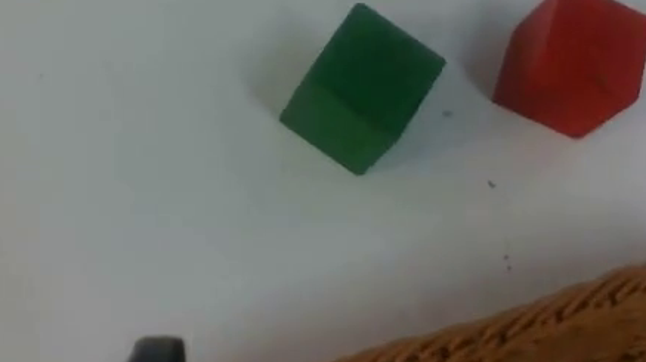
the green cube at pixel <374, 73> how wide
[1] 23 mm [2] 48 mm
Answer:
[2]
